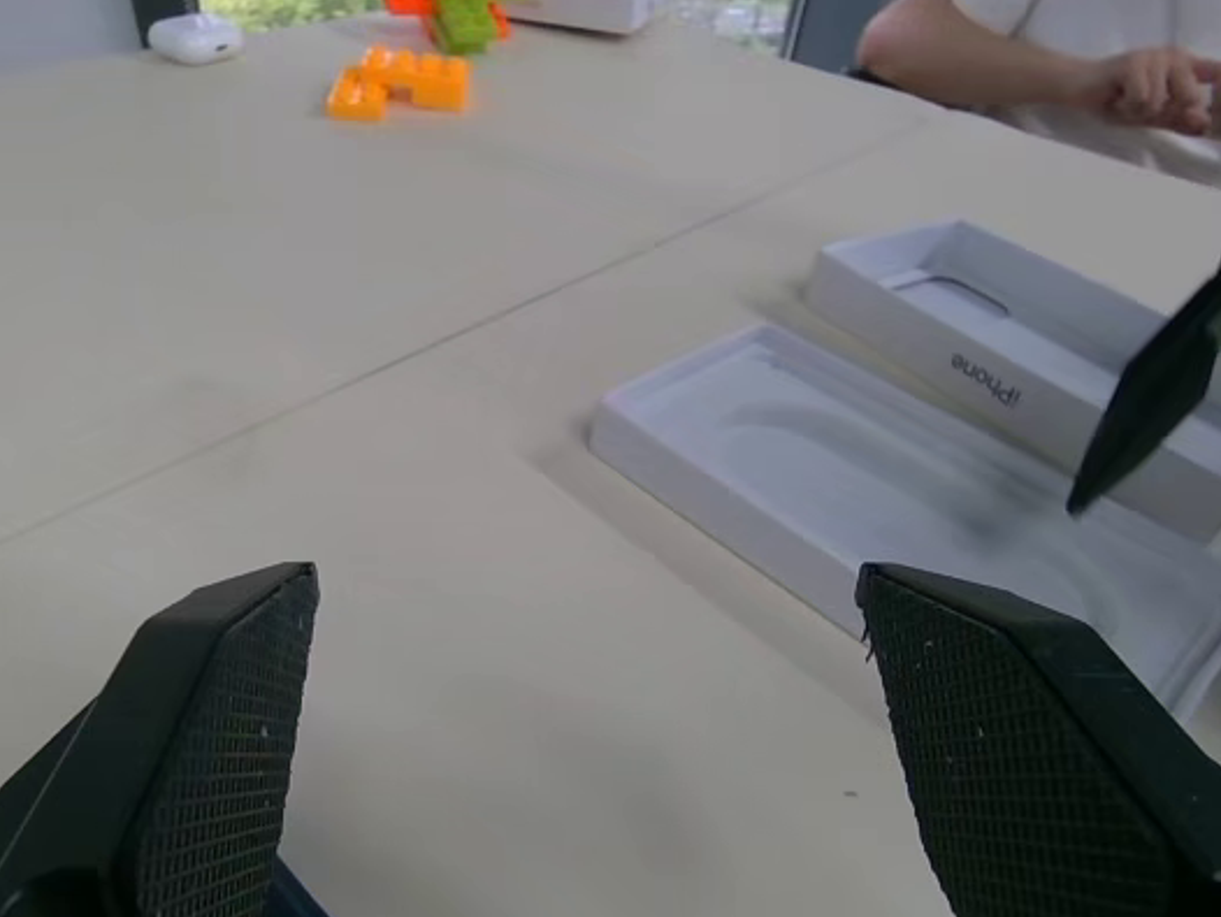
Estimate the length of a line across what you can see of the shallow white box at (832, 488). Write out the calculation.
True size ≈ 17.7 cm
Opposite edges: (629, 383), (1208, 683)
Size in the image = sqrt((1208 - 629)^2 + (683 - 383)^2) = 652 px
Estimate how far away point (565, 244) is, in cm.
39.7
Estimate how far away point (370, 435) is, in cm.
28.2
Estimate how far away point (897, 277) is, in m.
0.40
